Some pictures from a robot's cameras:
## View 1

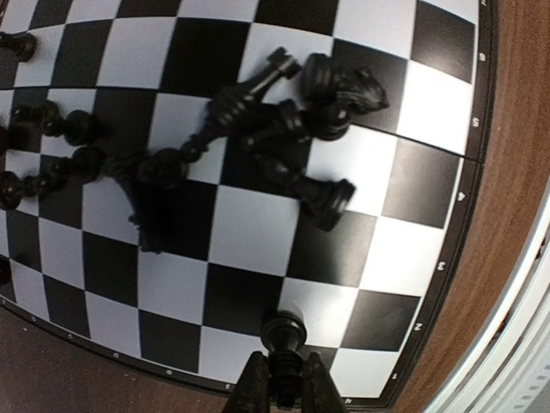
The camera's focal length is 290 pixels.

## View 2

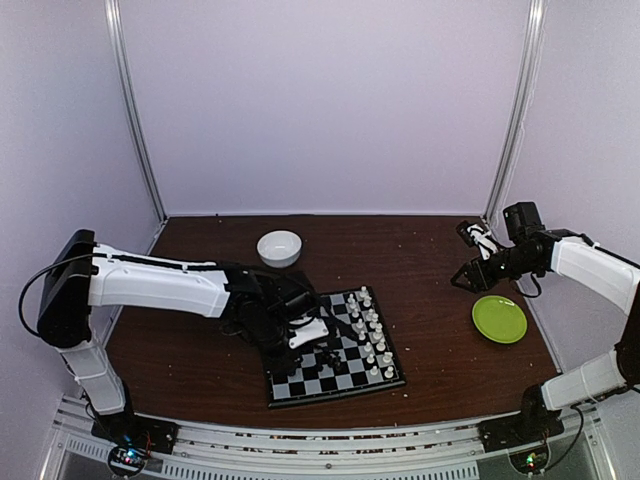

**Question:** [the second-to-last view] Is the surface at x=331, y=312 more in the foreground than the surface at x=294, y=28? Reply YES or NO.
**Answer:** NO

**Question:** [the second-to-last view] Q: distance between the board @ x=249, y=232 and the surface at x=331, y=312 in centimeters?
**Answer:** Straight line: 4.9 cm.

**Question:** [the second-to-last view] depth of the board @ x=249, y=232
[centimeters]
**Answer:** Its depth is about 11.1 cm.

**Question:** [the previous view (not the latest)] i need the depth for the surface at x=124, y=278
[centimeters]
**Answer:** 11.5 cm.

